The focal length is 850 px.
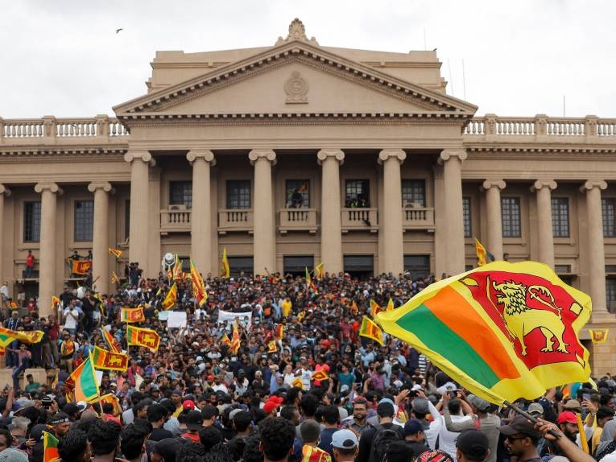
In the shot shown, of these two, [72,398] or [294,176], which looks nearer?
[72,398]

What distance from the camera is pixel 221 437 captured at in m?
8.41

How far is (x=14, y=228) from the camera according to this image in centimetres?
4823

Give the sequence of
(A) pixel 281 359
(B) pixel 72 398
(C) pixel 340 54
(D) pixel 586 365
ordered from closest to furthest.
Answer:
1. (D) pixel 586 365
2. (B) pixel 72 398
3. (A) pixel 281 359
4. (C) pixel 340 54

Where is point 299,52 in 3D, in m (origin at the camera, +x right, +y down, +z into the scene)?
(-0.44, -8.87, 42.28)

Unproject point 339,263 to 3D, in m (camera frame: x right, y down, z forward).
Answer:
(1.52, 1.58, 41.27)

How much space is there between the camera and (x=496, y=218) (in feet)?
153

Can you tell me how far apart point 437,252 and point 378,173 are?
531 cm

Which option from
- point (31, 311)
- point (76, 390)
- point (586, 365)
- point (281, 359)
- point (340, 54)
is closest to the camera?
point (586, 365)

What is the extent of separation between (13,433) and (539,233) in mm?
40953

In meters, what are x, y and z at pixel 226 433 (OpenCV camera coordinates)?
(-0.98, 2.43, 10.19)

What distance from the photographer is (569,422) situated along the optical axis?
31.5ft

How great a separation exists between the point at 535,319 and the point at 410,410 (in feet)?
20.6

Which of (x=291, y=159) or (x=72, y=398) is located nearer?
(x=72, y=398)

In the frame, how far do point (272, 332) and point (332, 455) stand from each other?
1919 centimetres

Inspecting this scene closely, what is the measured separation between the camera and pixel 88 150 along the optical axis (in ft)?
152

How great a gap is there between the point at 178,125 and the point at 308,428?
3565cm

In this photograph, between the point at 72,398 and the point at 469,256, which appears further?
the point at 469,256

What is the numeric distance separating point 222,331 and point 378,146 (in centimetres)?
1728

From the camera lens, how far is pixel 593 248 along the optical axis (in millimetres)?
46861

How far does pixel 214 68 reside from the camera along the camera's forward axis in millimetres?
45698

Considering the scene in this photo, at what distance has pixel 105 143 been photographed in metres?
46.4

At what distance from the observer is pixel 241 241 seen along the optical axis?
148 feet
